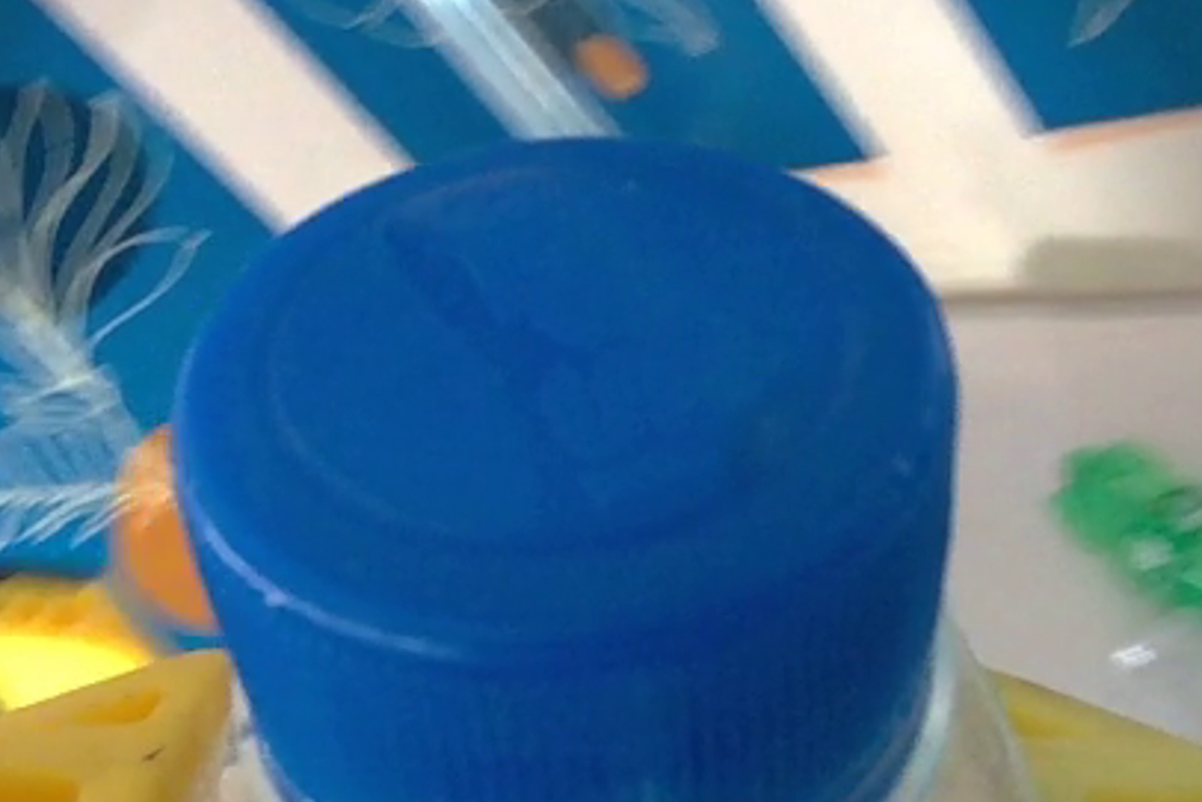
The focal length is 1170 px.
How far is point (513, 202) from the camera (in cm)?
8.6
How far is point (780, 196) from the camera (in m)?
0.09
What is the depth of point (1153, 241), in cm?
73.3
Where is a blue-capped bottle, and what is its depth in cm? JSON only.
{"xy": [563, 439], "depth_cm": 6.9}
